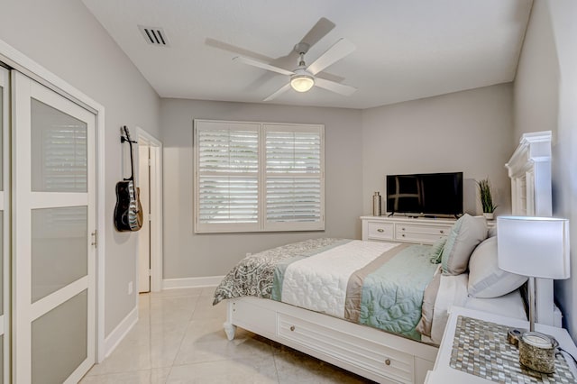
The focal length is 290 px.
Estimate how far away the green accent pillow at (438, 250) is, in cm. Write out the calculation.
Opposite edges: (441, 237), (434, 264)
True size ≈ 23.2 cm
Size in pixels = sqrt((441 - 434)^2 + (264 - 237)^2) = 28 px
Distance from the camera = focal length * true size / size in pixels = 290 * 23.2 / 28 = 240.3 cm
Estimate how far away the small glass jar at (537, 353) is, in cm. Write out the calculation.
Opposite edges: (537, 331), (537, 372)
True size ≈ 14.0 cm
Size in pixels = 372 - 331 = 41 px
Distance from the camera = focal length * true size / size in pixels = 290 * 14.0 / 41 = 99.0 cm
